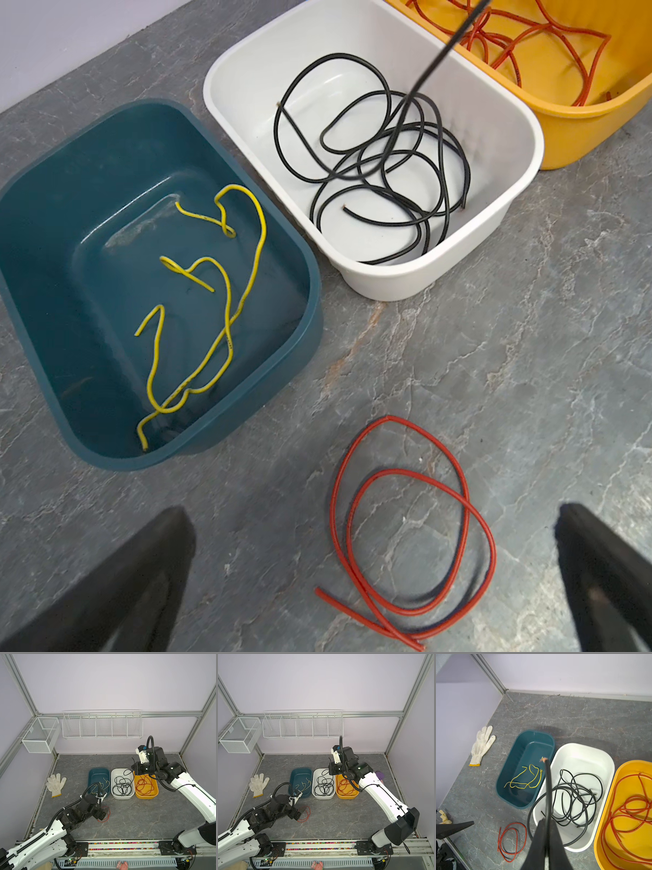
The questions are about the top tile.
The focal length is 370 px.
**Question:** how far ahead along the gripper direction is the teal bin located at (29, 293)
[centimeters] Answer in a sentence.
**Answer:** In the pointing direction, the distance still to close between the jaws and the teal bin located at (29, 293) is 16.9 cm.

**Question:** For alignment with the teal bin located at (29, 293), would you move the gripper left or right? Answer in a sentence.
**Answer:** In the photo, the teal bin located at (29, 293) is found to the left of the gripper.

